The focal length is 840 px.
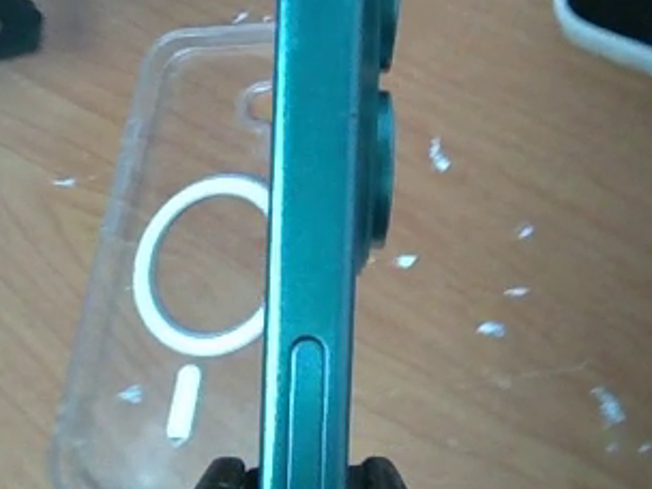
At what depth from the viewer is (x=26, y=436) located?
0.261 metres

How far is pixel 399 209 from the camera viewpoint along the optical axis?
0.237 metres

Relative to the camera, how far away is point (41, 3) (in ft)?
1.044

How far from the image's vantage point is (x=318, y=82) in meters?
0.076

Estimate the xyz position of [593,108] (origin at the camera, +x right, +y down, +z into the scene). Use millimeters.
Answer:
(71, -37, 226)

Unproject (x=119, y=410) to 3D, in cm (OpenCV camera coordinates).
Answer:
(-6.2, 5.0, 25.2)

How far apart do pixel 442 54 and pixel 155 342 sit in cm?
12.1

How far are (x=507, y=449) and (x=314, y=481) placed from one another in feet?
0.468

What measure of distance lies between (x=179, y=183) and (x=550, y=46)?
120 millimetres

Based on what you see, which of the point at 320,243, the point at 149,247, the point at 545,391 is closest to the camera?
the point at 320,243

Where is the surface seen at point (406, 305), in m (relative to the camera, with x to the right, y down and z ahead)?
(0.021, 0.016, 0.229)

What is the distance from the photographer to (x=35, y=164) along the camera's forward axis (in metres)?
0.294

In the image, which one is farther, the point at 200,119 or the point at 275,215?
the point at 200,119

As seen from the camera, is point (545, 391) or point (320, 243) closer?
point (320, 243)

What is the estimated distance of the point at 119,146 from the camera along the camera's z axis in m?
0.282

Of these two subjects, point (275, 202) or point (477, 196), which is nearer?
point (275, 202)

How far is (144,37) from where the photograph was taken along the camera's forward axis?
293 mm

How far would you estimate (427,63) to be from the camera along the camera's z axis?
0.248 meters

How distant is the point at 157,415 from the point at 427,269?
0.294ft

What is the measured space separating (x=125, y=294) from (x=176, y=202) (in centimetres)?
3.3

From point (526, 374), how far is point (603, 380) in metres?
0.018

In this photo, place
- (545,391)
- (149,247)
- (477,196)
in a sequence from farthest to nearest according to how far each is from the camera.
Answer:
(149,247) > (477,196) > (545,391)

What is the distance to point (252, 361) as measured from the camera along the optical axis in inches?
9.46
